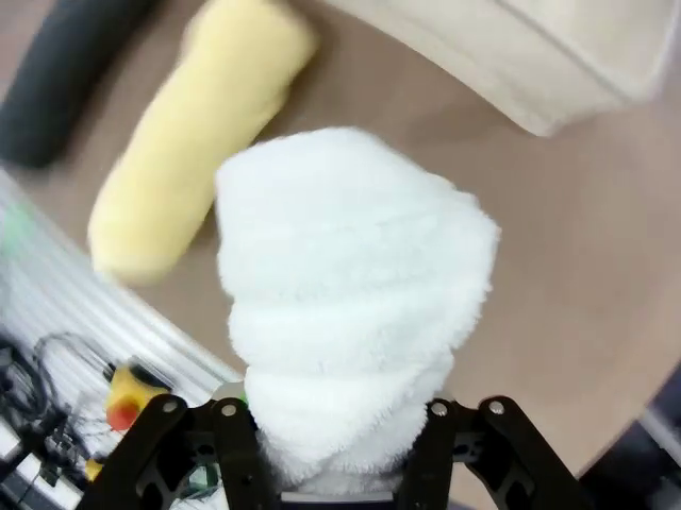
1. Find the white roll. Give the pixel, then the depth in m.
(351, 298), 0.087 m
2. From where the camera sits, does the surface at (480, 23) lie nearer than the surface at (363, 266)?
no
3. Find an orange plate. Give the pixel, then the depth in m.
I don't see any orange plate in this image.
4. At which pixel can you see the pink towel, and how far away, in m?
I can't see the pink towel here.
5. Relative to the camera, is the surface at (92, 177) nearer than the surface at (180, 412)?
no
